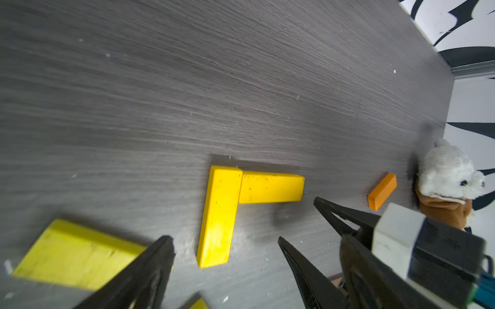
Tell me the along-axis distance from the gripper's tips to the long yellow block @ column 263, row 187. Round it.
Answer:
~9 cm
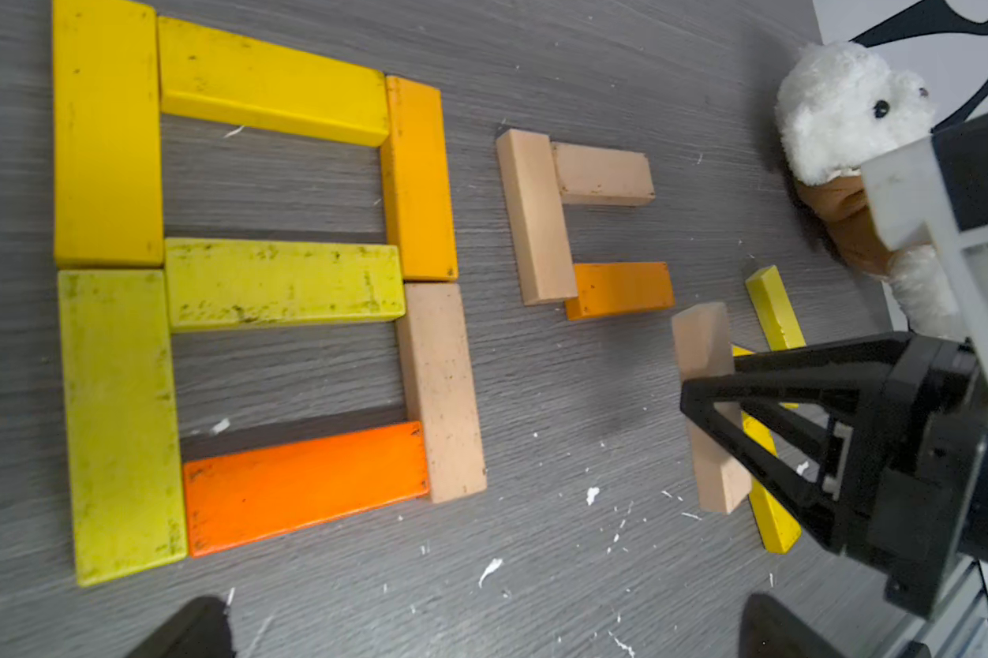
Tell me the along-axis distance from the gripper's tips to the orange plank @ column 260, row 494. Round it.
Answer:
~8 cm
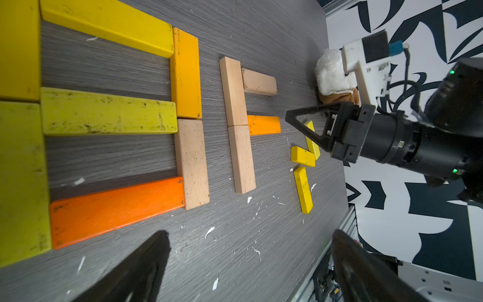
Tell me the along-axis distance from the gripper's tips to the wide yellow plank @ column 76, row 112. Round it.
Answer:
~6 cm
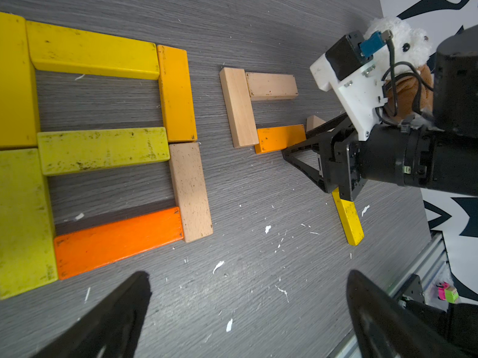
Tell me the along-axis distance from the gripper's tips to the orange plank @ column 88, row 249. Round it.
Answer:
~5 cm
